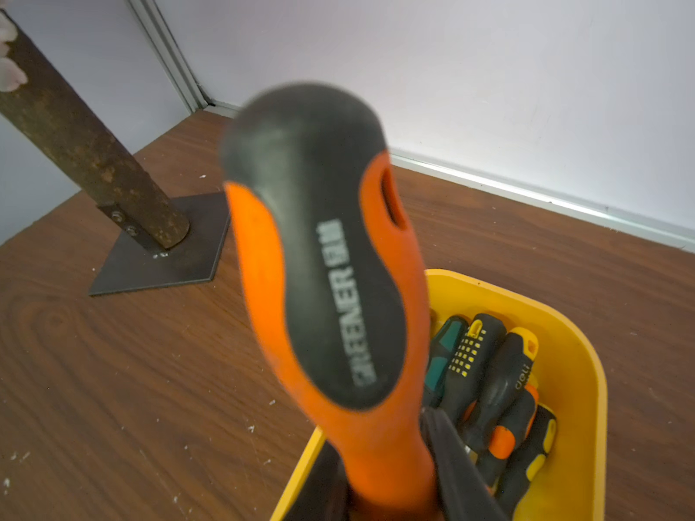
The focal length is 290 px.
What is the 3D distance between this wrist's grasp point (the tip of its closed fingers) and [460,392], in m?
0.140

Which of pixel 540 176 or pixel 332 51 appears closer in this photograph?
pixel 540 176

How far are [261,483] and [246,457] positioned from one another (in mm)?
24

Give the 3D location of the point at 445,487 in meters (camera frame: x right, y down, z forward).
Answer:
(0.021, 0.044, 0.058)

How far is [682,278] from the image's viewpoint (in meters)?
0.273

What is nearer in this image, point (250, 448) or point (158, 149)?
point (250, 448)

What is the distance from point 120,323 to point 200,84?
461mm

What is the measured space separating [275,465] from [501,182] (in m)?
0.405

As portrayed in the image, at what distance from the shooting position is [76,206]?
1.689 feet

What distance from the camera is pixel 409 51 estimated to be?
347 millimetres

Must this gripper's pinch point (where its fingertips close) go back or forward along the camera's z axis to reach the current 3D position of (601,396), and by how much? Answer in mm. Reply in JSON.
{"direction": "forward", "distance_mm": 83}

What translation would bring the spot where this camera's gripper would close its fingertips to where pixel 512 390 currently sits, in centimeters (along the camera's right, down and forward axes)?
(10.2, 3.5, 10.2)

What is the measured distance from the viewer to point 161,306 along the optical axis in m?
0.366

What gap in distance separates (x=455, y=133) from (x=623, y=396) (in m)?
0.326

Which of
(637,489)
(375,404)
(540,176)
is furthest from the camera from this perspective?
(540,176)

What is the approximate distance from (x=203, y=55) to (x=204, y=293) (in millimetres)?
422

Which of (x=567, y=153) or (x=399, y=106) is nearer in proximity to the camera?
(x=567, y=153)

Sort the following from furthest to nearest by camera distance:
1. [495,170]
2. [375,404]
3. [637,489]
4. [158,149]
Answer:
1. [158,149]
2. [495,170]
3. [637,489]
4. [375,404]

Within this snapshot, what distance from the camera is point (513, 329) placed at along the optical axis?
0.217m

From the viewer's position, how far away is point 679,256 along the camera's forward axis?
0.287 m

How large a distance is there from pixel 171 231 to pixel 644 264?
1.827ft

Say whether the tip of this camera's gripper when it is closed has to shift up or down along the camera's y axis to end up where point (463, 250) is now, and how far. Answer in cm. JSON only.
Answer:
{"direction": "up", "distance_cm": 6.3}

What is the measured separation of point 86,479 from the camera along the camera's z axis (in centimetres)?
27.2

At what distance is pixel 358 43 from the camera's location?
37.5 centimetres

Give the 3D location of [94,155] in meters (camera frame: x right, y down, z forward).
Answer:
(-0.228, -0.090, 0.296)

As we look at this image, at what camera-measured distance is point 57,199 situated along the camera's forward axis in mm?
514

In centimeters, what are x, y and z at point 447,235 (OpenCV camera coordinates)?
(12.9, -2.9, 35.8)
